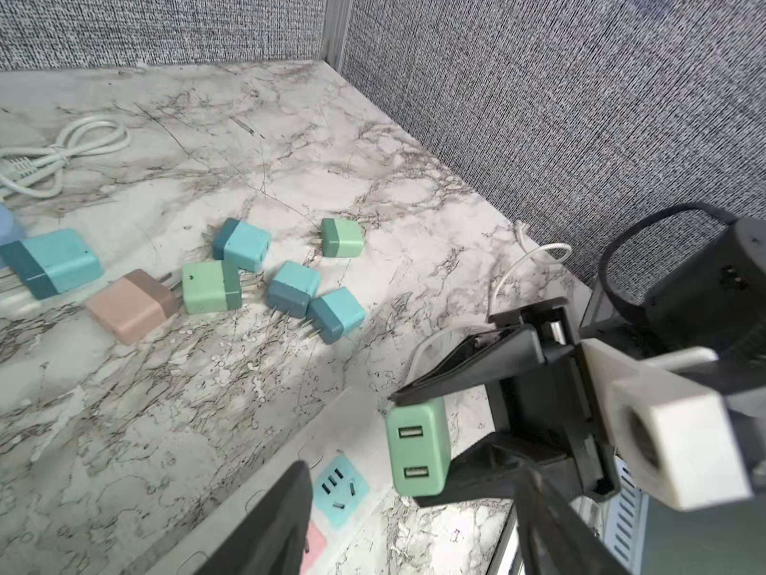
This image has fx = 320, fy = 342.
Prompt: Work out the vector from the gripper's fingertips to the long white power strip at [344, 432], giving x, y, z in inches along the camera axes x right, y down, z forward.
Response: [-2.1, 2.1, 6.5]

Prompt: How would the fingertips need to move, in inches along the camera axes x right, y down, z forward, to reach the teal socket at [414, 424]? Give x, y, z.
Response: [0.1, 0.3, 2.5]

